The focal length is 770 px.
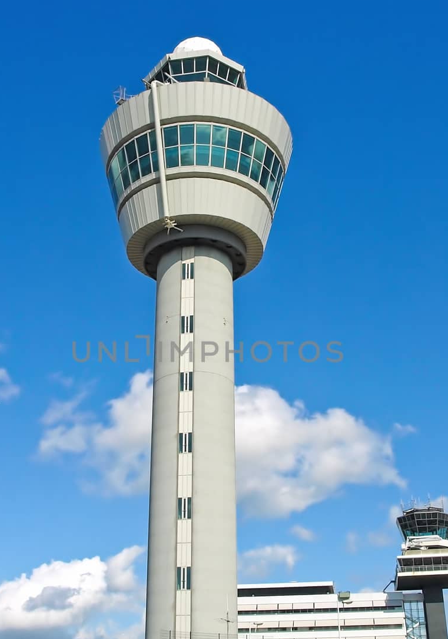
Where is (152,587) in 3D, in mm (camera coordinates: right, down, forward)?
(-4932, 18368, 52303)

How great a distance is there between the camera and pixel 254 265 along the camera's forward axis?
6630cm

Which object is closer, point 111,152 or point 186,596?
point 186,596

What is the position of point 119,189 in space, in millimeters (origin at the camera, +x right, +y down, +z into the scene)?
(-8513, -10557, 63283)

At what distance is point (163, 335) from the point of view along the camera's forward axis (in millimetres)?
59837

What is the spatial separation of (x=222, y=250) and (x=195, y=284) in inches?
168

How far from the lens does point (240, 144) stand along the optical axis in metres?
60.5

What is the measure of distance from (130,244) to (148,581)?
26.5 meters

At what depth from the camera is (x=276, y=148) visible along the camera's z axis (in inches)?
2504

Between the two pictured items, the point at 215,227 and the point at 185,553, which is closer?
the point at 185,553

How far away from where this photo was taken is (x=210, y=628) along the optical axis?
50046mm

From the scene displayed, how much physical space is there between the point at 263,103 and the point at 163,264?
1495 centimetres

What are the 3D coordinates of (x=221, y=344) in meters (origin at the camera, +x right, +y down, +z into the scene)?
(-0.19, 1.89, 59.30)

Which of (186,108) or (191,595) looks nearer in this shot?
(191,595)

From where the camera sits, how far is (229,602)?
5134cm

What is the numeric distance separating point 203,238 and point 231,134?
818 cm

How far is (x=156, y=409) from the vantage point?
5780 centimetres

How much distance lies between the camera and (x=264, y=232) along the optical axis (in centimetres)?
6291

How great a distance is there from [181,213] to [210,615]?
2901 centimetres

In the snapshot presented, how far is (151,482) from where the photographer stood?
5573 cm

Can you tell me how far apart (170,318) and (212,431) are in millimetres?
9822
